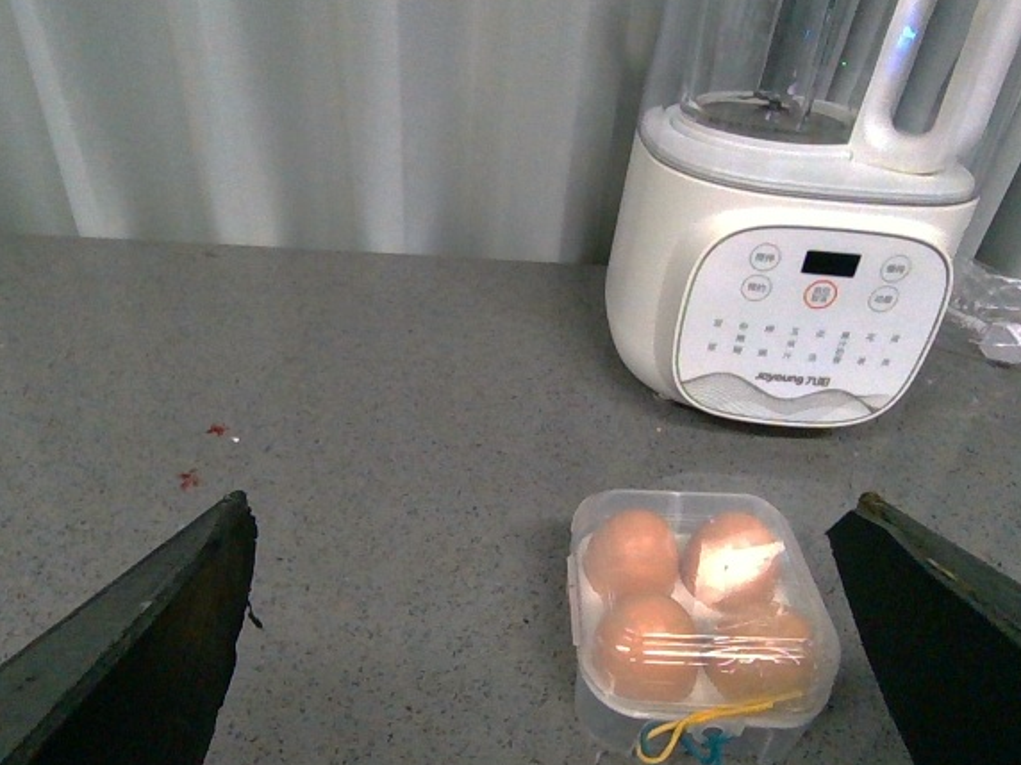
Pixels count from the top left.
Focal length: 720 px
> Before the grasp: does the egg at <729, 567> fit within a 4 inches grip aperture?
yes
> How far does the white blender at <800, 198> sit from the egg at <729, 567>? Roughly is fine.
8 inches
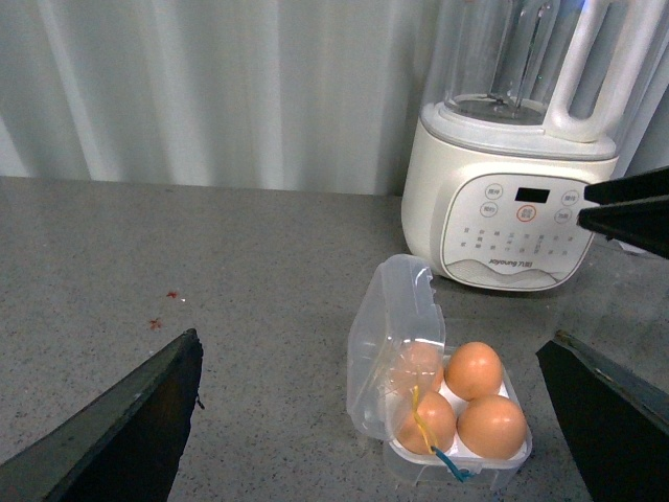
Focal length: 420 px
> How far does the lid at <398, 314> sit from the egg at <491, 424>? Roughly is fine.
4 inches
